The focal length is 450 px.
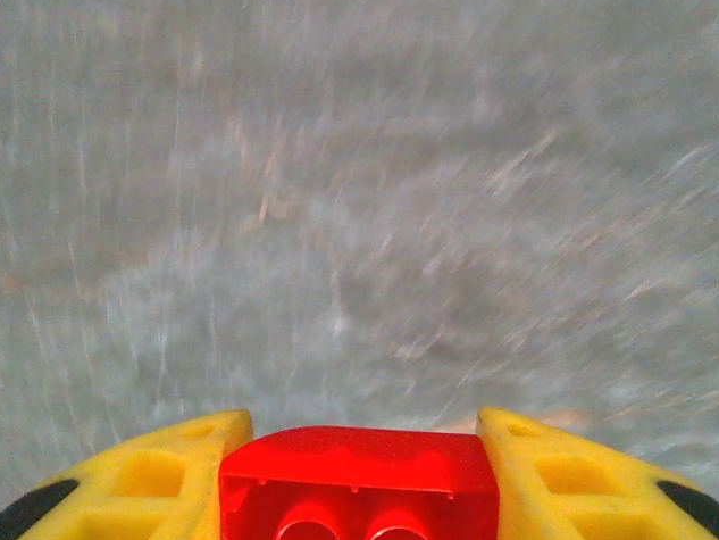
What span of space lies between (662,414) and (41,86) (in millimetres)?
277

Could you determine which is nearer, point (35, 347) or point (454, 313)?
point (454, 313)

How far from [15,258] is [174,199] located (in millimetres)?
80

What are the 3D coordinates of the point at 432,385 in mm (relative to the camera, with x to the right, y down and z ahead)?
(26, 41, 157)

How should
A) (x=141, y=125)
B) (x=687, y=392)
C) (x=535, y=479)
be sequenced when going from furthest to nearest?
(x=141, y=125) > (x=687, y=392) > (x=535, y=479)

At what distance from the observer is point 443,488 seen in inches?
2.80

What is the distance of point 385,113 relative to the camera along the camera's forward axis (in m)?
0.17

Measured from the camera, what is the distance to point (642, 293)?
14.5cm

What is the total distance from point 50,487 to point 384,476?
49mm

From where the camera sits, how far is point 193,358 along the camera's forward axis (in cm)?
17.5

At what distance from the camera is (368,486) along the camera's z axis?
0.07 m

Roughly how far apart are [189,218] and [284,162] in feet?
0.15

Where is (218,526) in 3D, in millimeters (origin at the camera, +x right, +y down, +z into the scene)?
(-23, 42, 73)

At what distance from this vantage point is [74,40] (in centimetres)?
19.4

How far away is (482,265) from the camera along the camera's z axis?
15.6 cm

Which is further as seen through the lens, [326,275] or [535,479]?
[326,275]

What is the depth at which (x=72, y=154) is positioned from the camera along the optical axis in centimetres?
19.1

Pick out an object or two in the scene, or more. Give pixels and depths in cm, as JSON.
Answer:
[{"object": "held brick", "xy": [359, 491], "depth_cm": 7.2}]
